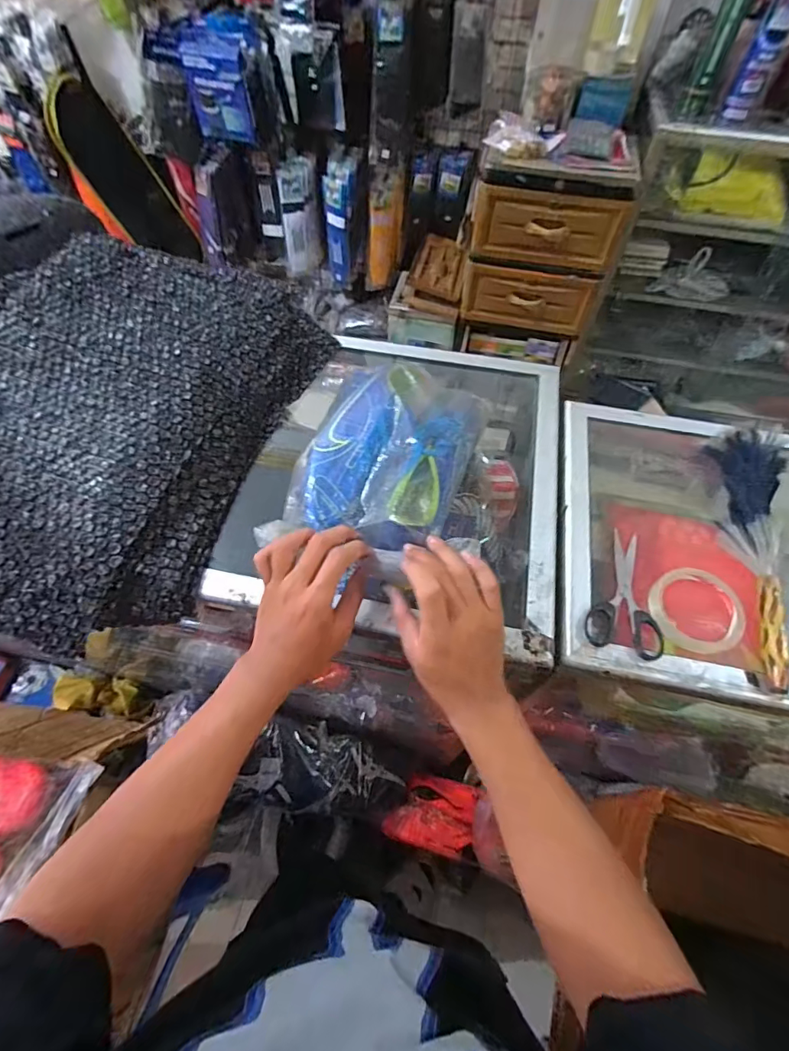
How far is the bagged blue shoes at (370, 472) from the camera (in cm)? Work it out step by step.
Edges: (479, 399), (374, 574)
Real size parallel to the image plane ~ 22.1 cm
Size in pixels = sqrt((479 - 374)**2 + (574 - 399)**2) = 204 px
Focal length ~ 470 px
Depth = focal length * real size / size in pixels = 470 * 22.1 / 204 = 50.9 cm
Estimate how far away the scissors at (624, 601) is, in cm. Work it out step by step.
Edges: (614, 533), (650, 662)
Real size parallel to the image plane ~ 14.6 cm
Size in pixels = sqrt((650 - 614)**2 + (662 - 533)**2) = 134 px
Depth = focal length * real size / size in pixels = 470 * 14.6 / 134 = 51.2 cm
